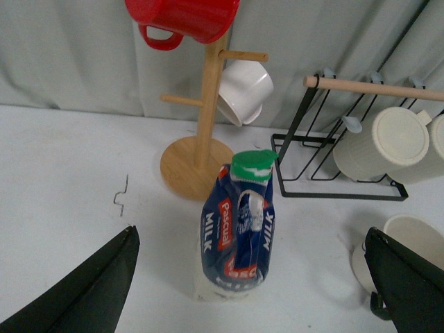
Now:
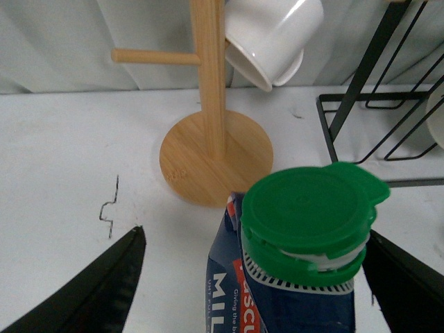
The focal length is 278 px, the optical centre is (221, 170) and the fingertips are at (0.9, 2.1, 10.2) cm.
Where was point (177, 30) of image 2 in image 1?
[182, 82]
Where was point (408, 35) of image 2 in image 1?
[323, 104]
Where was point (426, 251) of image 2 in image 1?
[332, 237]
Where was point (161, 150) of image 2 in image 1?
[162, 159]
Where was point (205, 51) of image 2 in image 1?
[207, 100]
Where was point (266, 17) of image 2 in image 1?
[241, 85]
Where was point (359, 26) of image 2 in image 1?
[297, 94]
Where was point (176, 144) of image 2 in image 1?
[172, 156]
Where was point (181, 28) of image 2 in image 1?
[185, 82]
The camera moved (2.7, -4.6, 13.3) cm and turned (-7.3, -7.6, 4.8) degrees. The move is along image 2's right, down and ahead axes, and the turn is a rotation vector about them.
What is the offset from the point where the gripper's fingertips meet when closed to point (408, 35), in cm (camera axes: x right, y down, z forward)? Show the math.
Same point in image 1: (323, 104)
Lens distortion: too large to triangulate
Depth by eye: about 25.0 cm
Right of the camera: about 17.0 cm
Down from the camera: about -12.3 cm
Offset = (right, down, depth) - fingertips = (17.0, -12.3, 25.0) - (0.9, 2.1, 10.2) = (16.1, -14.4, 14.8) cm
Between the fingers? no
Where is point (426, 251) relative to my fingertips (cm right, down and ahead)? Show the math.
Same point in image 1: (332, 237)
Lens distortion: small
Corrected for the turn = (332, 237) rotated by (7.3, 7.6, -4.8) degrees = (379, 192)
Parallax in y = 192 - 251 = -59 px
Pixels from centre = 192 - 170 = 22 px
Depth = (focal length * move down - pixels from centre * move ahead) / parallax = (278 * (-4.6) - 22 * 13.3) / (-59) = (-1278.8 - 292.6) / (-59) = -1571.4 / (-59) = 26.6 cm
Right of the camera: about 19.8 cm
Down from the camera: about 7.8 cm
Offset = (right, down, depth) - fingertips = (19.8, 7.8, 26.6) - (0.9, 2.1, 10.2) = (18.9, 5.7, 16.4) cm
Between the fingers? no
